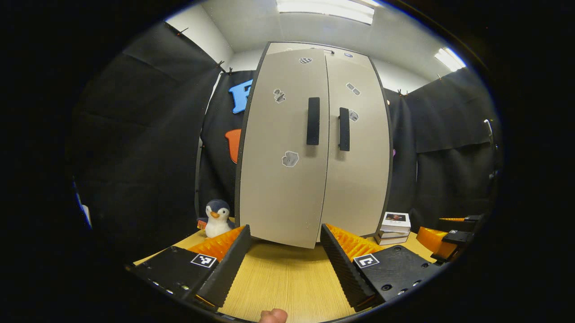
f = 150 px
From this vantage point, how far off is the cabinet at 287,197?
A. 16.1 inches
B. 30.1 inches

A. 16.1 inches

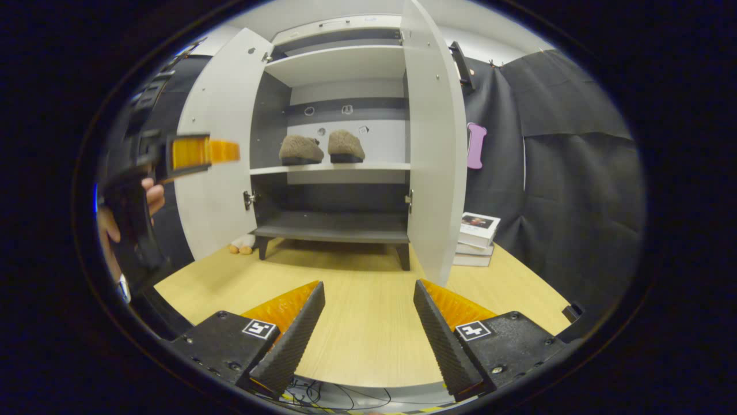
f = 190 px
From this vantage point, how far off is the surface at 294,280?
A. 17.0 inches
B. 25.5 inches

A. 17.0 inches

